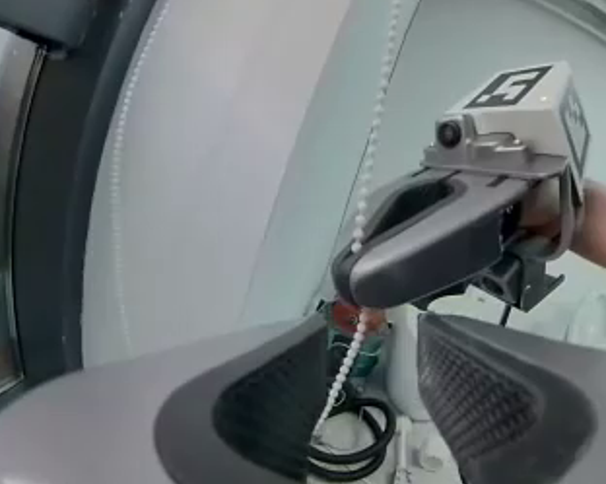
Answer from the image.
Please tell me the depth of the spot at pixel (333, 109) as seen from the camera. 12.7 in
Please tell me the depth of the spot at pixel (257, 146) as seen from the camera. 10.7 in
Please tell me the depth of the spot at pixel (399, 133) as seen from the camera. 61.3 in
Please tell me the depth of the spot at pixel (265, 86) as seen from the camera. 10.1 in
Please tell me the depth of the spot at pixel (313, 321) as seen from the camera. 4.6 in
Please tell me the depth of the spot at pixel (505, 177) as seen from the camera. 4.9 in
